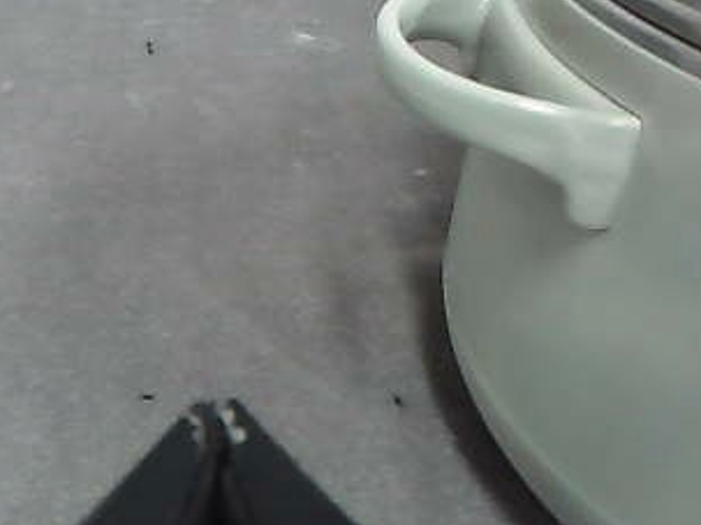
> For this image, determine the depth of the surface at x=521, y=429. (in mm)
The surface at x=521, y=429 sits about 256 millimetres away.
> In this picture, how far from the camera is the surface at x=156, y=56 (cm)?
It's 48.8 centimetres away.
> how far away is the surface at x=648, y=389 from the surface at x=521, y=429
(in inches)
They're about 1.7 inches apart.
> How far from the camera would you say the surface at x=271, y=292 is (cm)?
I'd say 34.7 centimetres.
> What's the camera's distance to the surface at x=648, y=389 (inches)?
I'd estimate 8.7 inches.
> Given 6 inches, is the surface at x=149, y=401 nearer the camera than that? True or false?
False.
